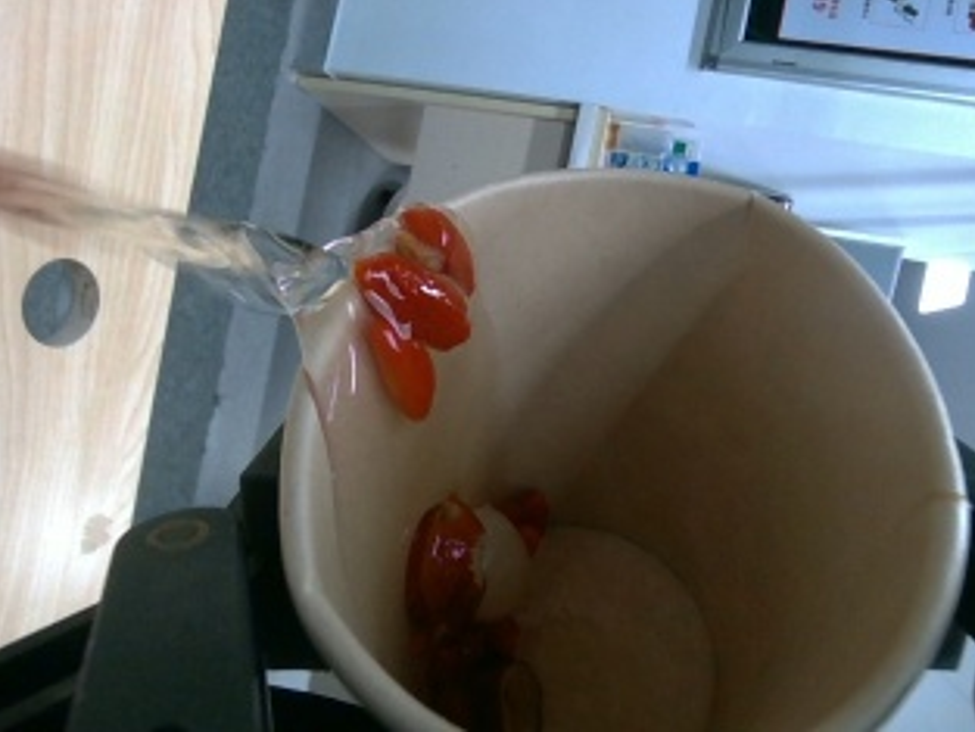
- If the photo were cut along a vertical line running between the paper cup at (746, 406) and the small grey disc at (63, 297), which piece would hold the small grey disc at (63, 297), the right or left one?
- left
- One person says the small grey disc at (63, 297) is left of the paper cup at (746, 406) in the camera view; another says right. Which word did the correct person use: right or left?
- left
